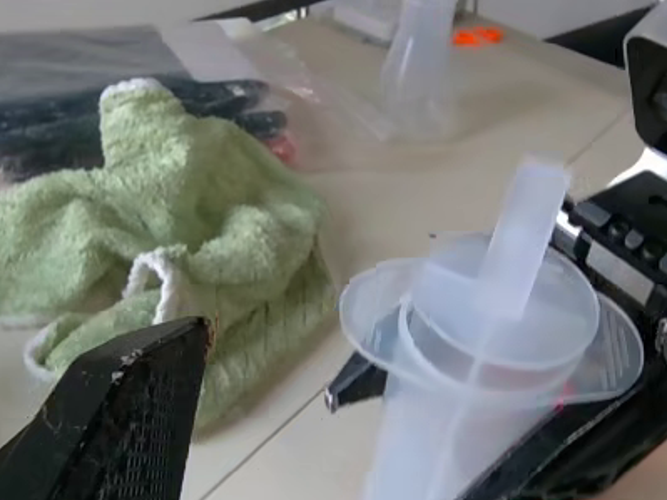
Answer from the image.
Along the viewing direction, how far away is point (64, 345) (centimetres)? 36.3 centimetres
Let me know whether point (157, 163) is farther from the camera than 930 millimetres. Nope
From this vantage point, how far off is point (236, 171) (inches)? 18.9 inches
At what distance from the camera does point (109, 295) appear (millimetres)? 425 millimetres
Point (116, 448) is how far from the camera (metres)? 0.070 metres
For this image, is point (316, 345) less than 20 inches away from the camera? Yep
